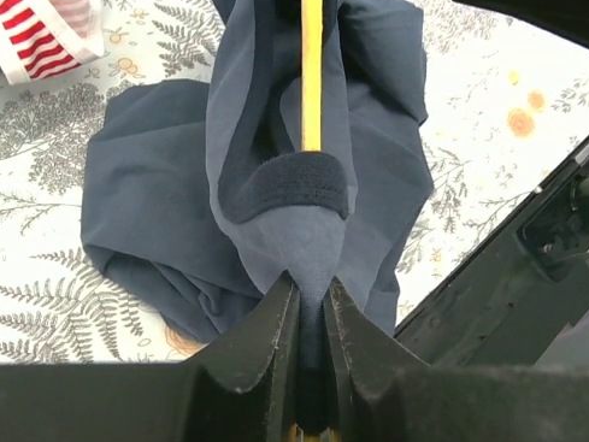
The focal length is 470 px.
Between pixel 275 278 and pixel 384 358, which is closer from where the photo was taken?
pixel 384 358

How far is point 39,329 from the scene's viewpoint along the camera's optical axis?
34.6 centimetres

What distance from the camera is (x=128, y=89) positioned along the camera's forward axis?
37.7 centimetres

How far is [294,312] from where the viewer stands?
0.12 metres

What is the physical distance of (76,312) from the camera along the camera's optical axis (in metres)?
0.35

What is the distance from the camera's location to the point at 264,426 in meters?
0.07

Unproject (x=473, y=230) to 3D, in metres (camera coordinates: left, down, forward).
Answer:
(-0.180, 0.010, 0.465)

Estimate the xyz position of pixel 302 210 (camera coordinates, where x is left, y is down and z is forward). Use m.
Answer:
(-0.003, -0.003, 0.142)

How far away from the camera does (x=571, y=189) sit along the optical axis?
0.50 metres

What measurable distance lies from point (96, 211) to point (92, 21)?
132 mm

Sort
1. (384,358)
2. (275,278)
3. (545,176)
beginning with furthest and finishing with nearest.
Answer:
(545,176)
(275,278)
(384,358)

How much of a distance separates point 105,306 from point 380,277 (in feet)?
0.73

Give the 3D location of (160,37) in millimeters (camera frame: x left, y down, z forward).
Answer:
(117, -160, 418)

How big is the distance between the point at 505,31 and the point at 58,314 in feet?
1.76

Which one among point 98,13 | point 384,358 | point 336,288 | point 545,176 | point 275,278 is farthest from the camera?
point 545,176

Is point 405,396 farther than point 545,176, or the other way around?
point 545,176

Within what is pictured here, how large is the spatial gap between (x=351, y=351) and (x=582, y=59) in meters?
0.63

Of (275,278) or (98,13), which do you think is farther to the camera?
(98,13)

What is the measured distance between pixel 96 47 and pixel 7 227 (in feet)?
0.48

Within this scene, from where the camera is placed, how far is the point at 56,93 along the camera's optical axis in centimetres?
38.4

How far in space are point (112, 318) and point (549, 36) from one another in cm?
56.7

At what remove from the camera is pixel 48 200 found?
36.6cm

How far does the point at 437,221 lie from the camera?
0.46m
